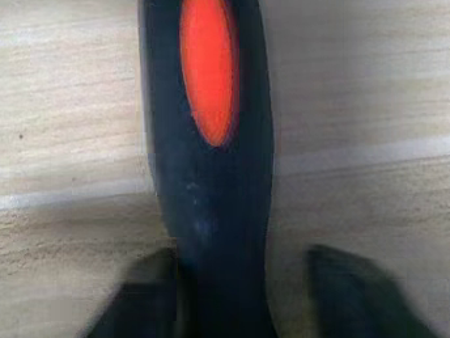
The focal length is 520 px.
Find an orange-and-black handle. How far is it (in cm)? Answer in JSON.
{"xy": [204, 55], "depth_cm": 9.2}
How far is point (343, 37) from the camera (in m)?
0.115
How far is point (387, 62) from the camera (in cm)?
11.4
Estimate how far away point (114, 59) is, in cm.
11.2
